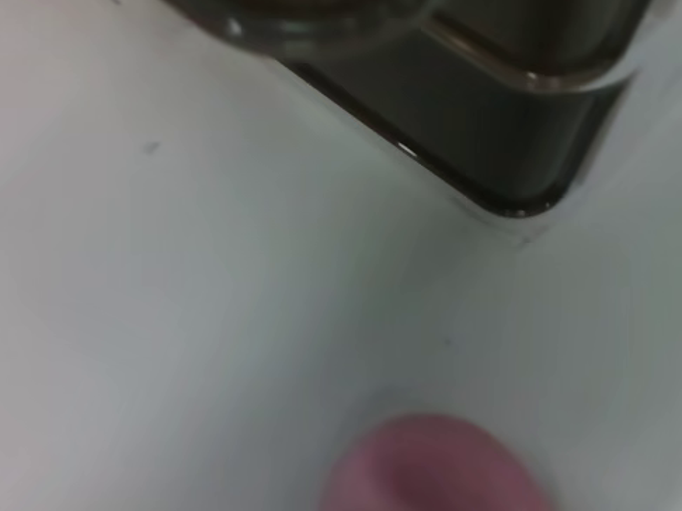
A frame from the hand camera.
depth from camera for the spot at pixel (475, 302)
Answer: Roughly 294 mm from the viewpoint.
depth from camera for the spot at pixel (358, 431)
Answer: Roughly 282 mm from the viewpoint.
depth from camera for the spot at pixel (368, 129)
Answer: Roughly 299 mm from the viewpoint.
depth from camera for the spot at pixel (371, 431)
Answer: Roughly 281 mm from the viewpoint.
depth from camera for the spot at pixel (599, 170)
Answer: Roughly 294 mm from the viewpoint.
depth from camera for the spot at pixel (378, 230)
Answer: Roughly 302 mm from the viewpoint.
